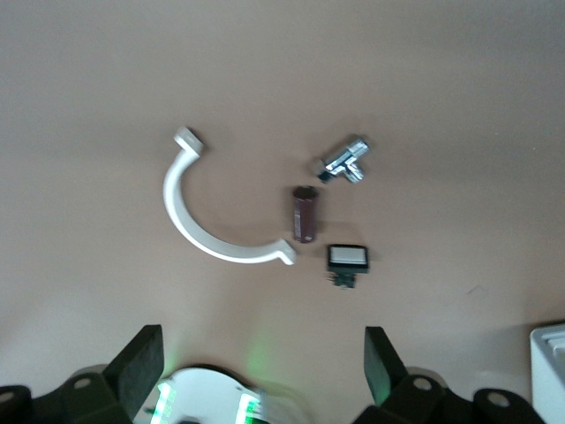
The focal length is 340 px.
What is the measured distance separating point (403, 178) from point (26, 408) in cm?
35.0

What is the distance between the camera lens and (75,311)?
55.7 cm

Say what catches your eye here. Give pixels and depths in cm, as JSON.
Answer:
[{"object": "bracket", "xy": [197, 233], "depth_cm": 42.3}]

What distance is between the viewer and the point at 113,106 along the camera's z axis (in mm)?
354

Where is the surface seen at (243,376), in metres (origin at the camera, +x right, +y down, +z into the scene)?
(-0.076, 0.291, 0.617)

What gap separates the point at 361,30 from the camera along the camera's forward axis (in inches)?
11.59

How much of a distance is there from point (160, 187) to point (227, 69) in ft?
0.54

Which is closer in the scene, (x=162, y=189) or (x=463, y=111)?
(x=463, y=111)

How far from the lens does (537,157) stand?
341 mm

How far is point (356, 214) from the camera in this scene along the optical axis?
39.9 centimetres

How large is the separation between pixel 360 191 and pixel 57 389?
1.076ft

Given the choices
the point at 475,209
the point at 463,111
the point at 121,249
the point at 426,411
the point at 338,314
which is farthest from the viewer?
the point at 338,314

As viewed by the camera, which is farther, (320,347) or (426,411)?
(320,347)

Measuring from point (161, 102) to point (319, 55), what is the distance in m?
0.16

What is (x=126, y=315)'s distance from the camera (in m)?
0.55

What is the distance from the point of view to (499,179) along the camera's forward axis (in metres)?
0.36

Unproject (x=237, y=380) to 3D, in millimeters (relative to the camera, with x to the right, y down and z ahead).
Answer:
(-87, 302, 625)

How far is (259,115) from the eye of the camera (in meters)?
0.34
